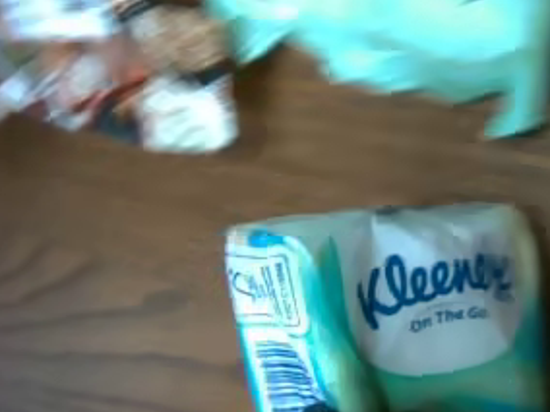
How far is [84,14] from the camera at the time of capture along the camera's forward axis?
15.5 centimetres

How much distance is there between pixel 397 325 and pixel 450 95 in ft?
0.170

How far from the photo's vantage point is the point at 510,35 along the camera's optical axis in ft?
0.313

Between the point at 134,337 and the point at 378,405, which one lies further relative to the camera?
the point at 134,337

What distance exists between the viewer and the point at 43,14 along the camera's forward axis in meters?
0.169

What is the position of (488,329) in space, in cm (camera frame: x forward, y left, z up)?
(9.7, -3.5, -2.0)

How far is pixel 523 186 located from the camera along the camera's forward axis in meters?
0.114

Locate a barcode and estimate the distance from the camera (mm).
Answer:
(279, 378), 95 mm

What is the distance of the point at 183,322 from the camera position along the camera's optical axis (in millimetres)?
190

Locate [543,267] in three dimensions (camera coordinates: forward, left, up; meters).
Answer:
(0.112, -0.050, -0.012)

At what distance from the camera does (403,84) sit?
0.408 ft

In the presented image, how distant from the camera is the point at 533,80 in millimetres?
99

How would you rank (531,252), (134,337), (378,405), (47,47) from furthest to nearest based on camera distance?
(134,337) > (47,47) > (531,252) > (378,405)

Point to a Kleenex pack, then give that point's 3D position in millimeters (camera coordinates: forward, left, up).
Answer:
(411, 329), at (93, -21, -19)

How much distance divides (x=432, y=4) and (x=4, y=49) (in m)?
0.142

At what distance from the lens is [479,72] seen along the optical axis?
0.103 m

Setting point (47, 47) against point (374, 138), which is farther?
point (47, 47)

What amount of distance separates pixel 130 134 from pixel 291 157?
0.134ft

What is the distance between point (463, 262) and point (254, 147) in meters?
0.080
